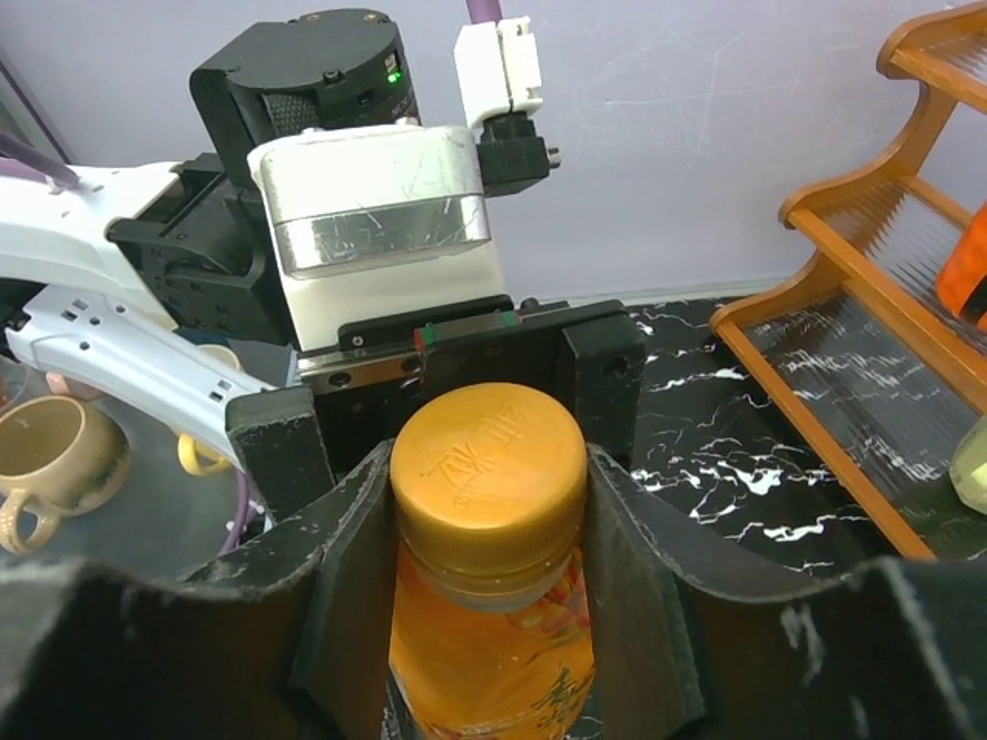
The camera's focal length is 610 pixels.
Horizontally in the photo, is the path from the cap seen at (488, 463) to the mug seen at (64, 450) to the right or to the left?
left
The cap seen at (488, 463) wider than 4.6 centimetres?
nope
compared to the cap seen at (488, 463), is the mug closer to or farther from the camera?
farther
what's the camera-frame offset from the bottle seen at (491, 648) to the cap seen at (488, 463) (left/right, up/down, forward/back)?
left by 0.0 centimetres, then up by 4.2 centimetres, then back by 1.4 centimetres
